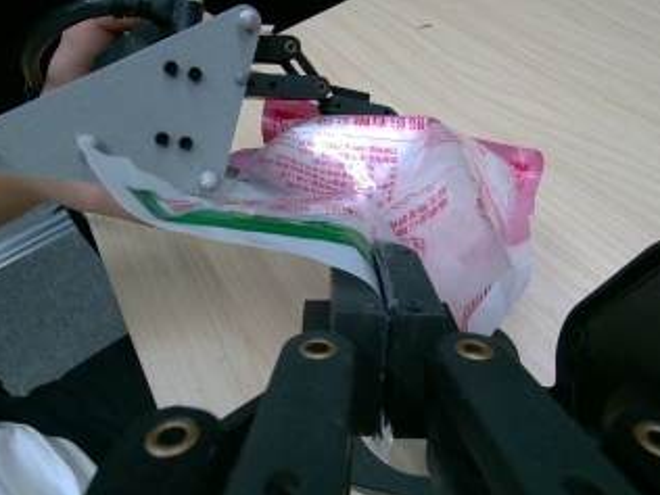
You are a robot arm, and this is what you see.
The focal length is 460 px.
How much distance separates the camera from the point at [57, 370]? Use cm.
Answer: It's 101.7 centimetres away.
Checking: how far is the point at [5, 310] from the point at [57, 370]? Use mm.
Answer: It comes to 262 millimetres.
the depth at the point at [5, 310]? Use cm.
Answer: Looks like 113.4 centimetres.
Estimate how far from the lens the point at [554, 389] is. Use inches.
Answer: The depth is 6.5 inches.
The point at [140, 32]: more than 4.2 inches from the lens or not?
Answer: yes
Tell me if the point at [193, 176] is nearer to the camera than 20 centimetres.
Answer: yes
